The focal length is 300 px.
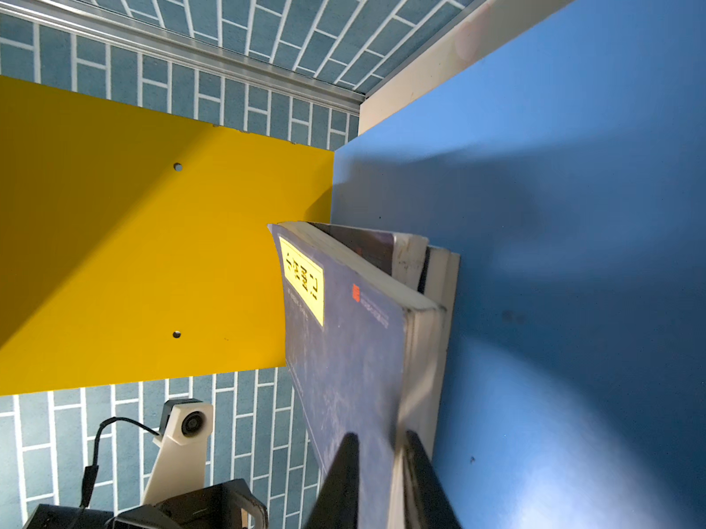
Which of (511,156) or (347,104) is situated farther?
(347,104)

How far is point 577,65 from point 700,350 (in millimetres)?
78

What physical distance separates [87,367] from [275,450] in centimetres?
56.7

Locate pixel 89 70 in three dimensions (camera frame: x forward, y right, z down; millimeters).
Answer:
(510, -406, -281)

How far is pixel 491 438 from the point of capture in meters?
0.11

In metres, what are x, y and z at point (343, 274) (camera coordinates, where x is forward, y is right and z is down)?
(0.119, -0.003, 0.004)

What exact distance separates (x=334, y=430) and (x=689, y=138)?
15.4 cm

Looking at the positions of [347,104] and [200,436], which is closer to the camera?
[200,436]

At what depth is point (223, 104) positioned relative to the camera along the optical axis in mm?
579

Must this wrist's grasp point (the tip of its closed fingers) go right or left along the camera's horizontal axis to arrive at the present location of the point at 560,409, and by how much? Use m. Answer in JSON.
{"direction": "right", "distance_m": 0.058}

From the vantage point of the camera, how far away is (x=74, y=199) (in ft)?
0.74

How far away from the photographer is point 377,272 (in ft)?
0.38

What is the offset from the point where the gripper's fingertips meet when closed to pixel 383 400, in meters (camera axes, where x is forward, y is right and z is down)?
(0.002, 0.004, -0.013)

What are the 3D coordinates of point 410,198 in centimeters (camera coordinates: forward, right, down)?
(16.5, 3.3, -3.4)

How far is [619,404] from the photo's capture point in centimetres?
7.1

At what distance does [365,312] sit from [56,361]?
0.26 meters

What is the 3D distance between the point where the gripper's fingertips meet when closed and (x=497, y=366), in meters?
0.05

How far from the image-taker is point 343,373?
12.7 cm

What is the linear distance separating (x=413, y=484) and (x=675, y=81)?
0.11 metres

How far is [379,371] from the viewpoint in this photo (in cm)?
9.5

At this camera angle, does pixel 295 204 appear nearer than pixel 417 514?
No

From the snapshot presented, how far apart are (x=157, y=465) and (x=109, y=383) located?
0.09 metres

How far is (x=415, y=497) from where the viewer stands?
63 millimetres

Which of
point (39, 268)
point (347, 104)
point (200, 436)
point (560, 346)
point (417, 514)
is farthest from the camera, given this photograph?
point (347, 104)

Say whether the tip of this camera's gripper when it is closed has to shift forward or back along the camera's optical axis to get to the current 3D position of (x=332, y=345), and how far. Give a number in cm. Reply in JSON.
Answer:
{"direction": "forward", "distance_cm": 4.8}

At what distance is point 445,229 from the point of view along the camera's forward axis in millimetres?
137

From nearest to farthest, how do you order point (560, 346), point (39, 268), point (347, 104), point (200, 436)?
point (560, 346) → point (39, 268) → point (200, 436) → point (347, 104)
